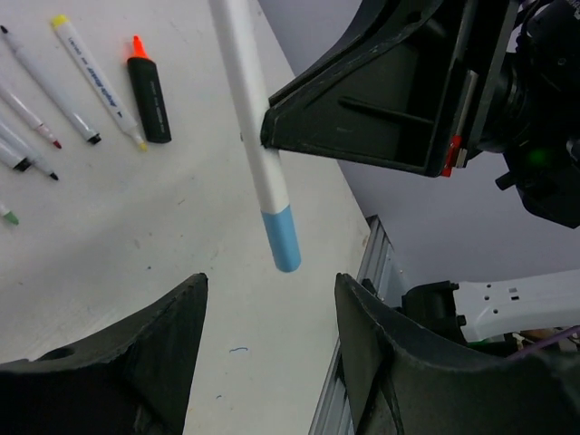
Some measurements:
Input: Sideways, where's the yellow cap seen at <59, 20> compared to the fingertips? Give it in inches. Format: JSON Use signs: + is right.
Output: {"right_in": -6.5}
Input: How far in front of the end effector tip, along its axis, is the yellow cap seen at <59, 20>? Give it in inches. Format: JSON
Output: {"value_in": 8.0}
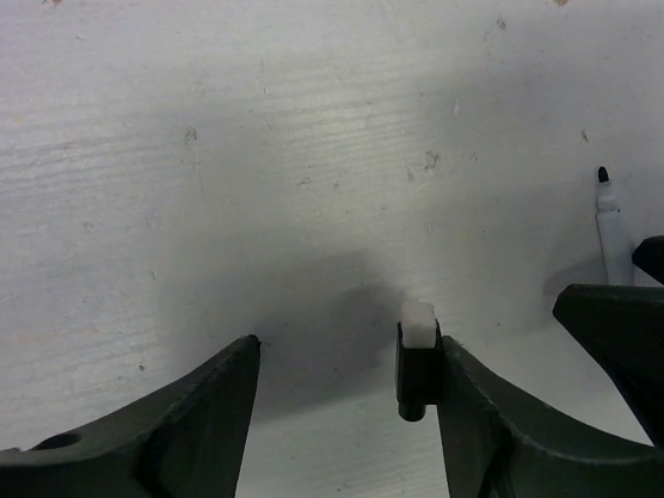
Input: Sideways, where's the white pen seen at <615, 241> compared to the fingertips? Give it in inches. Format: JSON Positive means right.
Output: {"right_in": 4.0}
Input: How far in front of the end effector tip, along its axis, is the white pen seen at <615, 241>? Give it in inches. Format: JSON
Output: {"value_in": 1.8}
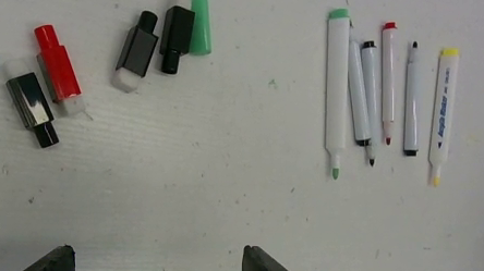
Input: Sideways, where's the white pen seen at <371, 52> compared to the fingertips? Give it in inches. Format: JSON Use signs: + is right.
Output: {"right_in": 5.4}
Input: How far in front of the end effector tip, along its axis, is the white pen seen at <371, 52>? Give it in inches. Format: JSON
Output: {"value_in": 7.2}
